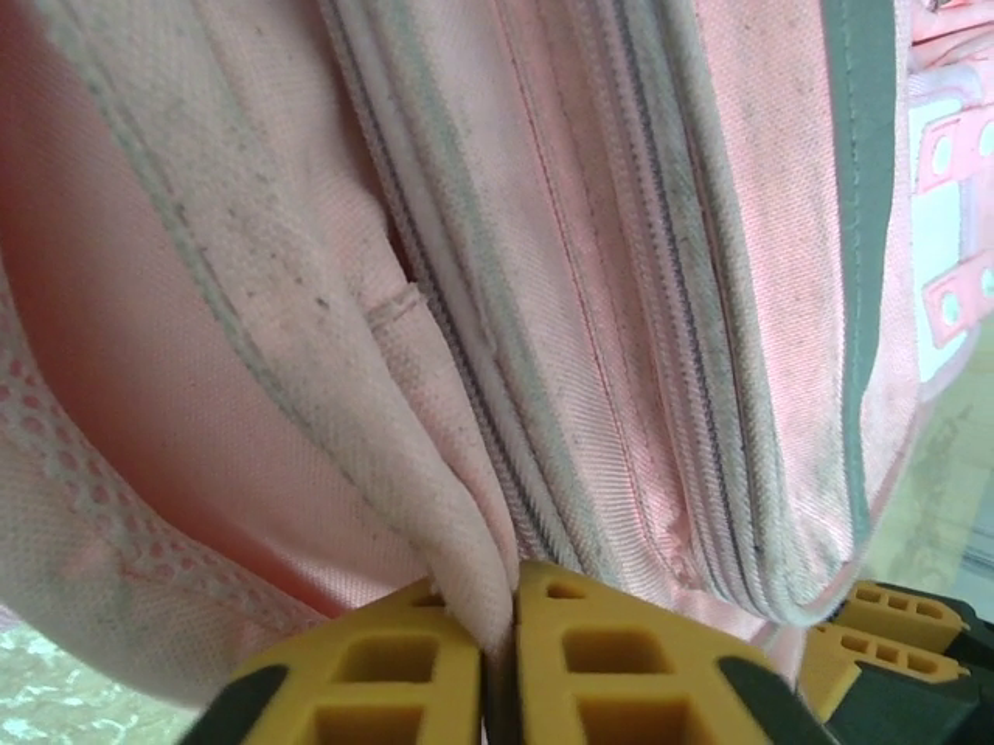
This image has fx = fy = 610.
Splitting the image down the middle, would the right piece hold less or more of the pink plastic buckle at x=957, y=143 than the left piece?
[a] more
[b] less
a
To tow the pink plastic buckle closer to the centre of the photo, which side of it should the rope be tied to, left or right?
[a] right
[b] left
b
